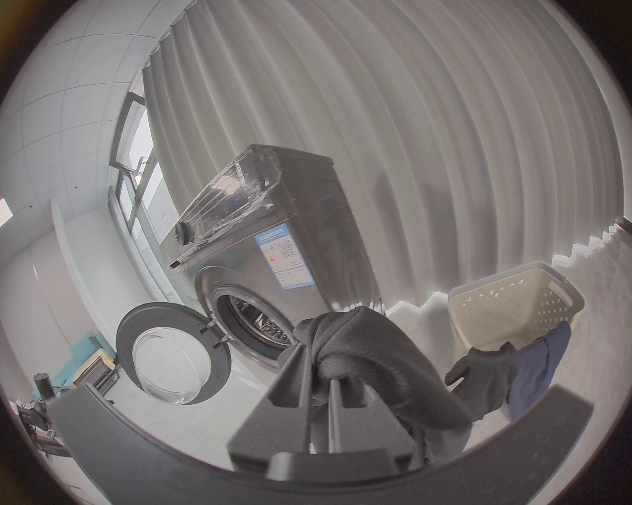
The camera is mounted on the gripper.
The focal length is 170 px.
Given the spot at pixel <402, 272> and the spot at pixel <344, 278>, the farther one from the lens is the spot at pixel <402, 272>.
The spot at pixel <231, 168> and the spot at pixel <402, 272> are 32.6 in apart.
The distance between the lens and the spot at pixel <231, 168> is 9.1 in.
From the spot at pixel <422, 166> to the spot at pixel <302, 112> it is 21.3 in.
The vector from the spot at pixel <301, 195> to the spot at pixel <426, 161> has a length of 23.3 in.
The photo places the spot at pixel <302, 112> at a depth of 22.9 in.
